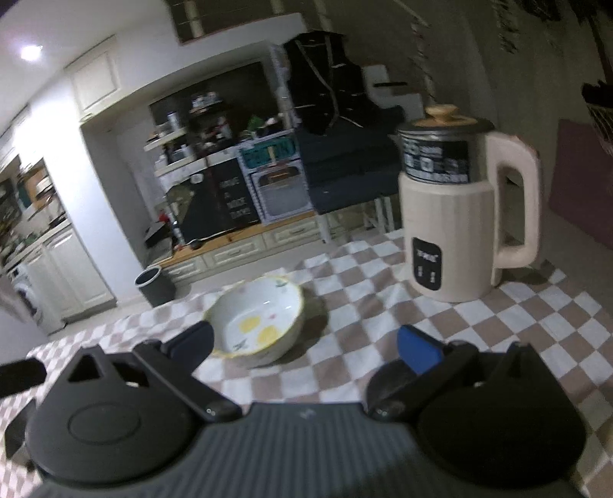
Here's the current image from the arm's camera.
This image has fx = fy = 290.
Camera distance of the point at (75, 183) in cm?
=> Approximately 151 centimeters.
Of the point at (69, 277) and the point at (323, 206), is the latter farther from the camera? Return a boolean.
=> False
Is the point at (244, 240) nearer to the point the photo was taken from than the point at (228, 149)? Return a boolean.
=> False
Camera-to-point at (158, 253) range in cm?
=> Approximately 208 centimeters.
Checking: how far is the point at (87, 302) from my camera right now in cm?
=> Approximately 202 centimeters.
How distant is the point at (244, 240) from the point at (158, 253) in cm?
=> Approximately 76 centimeters.
